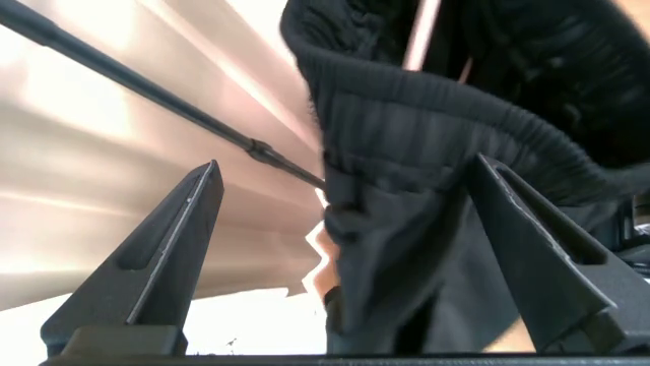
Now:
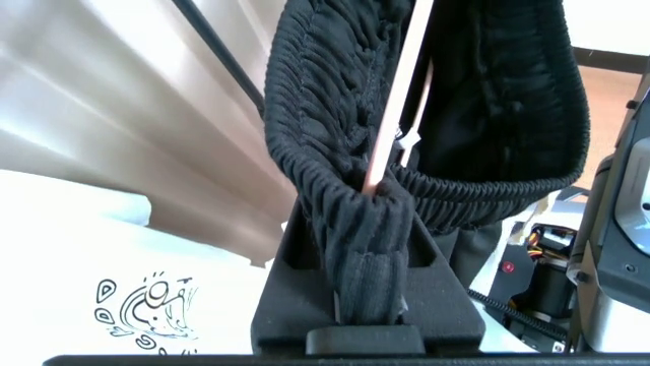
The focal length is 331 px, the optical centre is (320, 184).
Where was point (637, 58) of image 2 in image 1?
out of view
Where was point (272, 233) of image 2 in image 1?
[301, 249]
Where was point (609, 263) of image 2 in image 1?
out of view
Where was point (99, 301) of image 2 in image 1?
out of view
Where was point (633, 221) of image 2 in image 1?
out of view
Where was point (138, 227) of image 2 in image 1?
hidden
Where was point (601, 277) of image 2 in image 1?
out of view
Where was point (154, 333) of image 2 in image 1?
out of view
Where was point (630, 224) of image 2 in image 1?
out of view
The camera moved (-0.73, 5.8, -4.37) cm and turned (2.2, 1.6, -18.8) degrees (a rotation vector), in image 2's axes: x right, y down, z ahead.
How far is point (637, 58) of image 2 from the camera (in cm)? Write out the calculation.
Match in image 1: out of view, so can't triangulate
Depth ≈ 130.5 cm
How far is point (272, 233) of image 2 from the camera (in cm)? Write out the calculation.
Match in image 1: (301, 249)
Lens distortion: small
Without the rotation = (301, 249) rotated by (-2.2, -1.6, 18.8) degrees = (269, 251)
Disparity in y = 251 - 233 = 18 px
Pixels from centre = 251 - 184 = 67 px
Depth = (focal length × move down - pixels from centre × move ahead) / disparity = (331 × 5.8 - 67 × (-4.37)) / 18 = (1919.8 - (-292.79)) / 18 = 2212.59 / 18 = 122.9 cm
